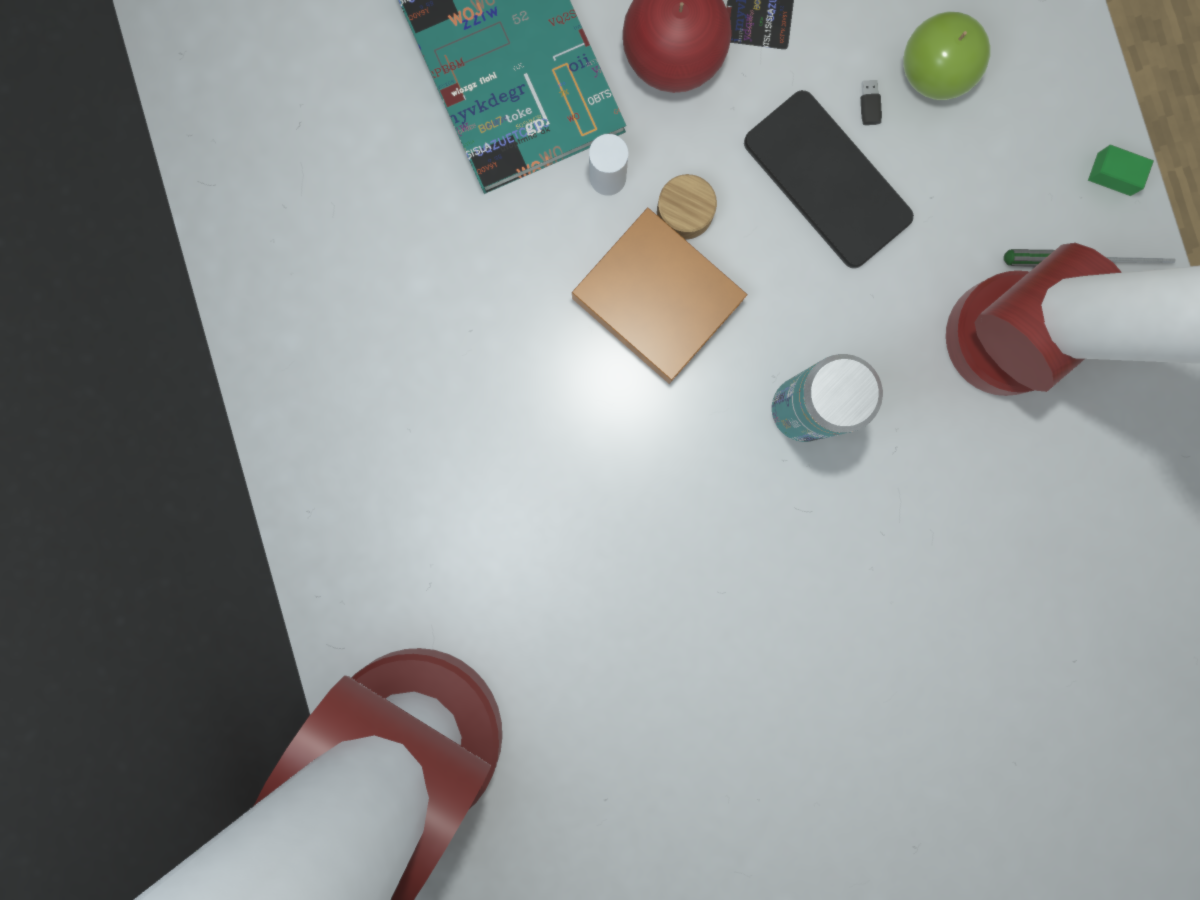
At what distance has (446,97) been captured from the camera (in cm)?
78.8

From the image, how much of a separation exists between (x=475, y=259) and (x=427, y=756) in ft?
1.284

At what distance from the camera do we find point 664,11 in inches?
28.70

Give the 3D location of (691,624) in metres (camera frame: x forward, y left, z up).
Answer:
(0.786, -0.073, -0.139)

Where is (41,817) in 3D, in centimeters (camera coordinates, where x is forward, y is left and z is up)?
(42.5, 24.0, -15.8)

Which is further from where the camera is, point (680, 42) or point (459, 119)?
point (459, 119)

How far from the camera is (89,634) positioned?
503 millimetres

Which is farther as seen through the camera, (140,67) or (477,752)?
(140,67)

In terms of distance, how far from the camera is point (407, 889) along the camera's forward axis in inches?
23.07

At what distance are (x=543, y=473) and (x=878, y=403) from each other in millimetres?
270

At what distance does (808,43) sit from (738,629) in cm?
47.8

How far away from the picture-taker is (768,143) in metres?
0.794

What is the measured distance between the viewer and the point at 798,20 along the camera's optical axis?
806mm

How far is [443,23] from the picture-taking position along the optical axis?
31.14 inches

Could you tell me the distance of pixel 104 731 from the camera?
19.35 inches

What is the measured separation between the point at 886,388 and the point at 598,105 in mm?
323
